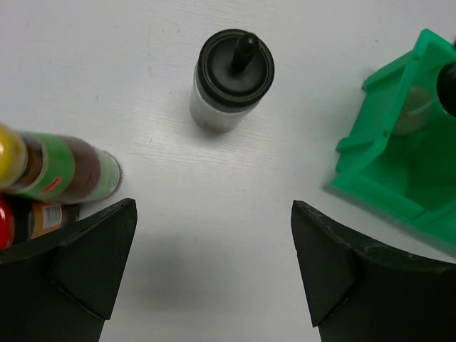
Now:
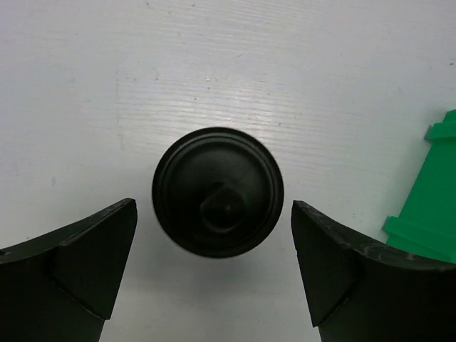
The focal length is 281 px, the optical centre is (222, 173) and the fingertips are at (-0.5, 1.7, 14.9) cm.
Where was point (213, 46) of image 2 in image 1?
[218, 14]
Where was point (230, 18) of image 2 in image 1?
out of view
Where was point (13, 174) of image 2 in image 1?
[66, 90]
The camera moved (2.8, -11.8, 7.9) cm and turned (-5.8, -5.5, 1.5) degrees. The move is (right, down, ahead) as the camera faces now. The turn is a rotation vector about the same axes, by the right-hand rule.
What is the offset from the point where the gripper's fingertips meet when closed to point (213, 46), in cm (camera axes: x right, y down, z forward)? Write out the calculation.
Same point in image 1: (218, 14)
Lens distortion: small
Corrected for the turn = (218, 14) rotated by (5.8, 5.5, -1.5) degrees = (241, -27)
Parallax in y = -27 − 46 = -73 px
Pixels from centre = -27 − 173 = -200 px
Depth = (focal length × move down − pixels from centre × move ahead) / parallax = (281 × (-11.8) − (-200) × 7.9) / (-73) = (-3315.8 − (-1580)) / (-73) = -1735.8 / (-73) = 23.8 cm
Right of the camera = (x − centre x) × depth / focal length = (213 − 222) × 23.8 / 281 = -0.8 cm
Down from the camera = (y − centre y) × depth / focal length = (46 − 173) × 23.8 / 281 = -10.8 cm
From the fingertips = (right, down, depth) − fingertips = (-0.8, -10.8, 23.8) − (-0.5, 1.7, 14.9) = (-0.3, -12.5, 8.9) cm
Is that point where the fingertips would close? no
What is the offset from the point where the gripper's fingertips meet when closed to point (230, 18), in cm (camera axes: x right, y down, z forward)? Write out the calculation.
Same point in image 1: out of view, so can't triangulate
Depth by eye ≈ 23.1 cm
Right of the camera ≈ 0.7 cm
Down from the camera ≈ -12.9 cm
From the fingertips = (right, down, depth) − fingertips = (0.7, -12.9, 23.1) − (-0.5, 1.7, 14.9) = (1.2, -14.6, 8.2) cm
Is that point where the fingertips would close? no
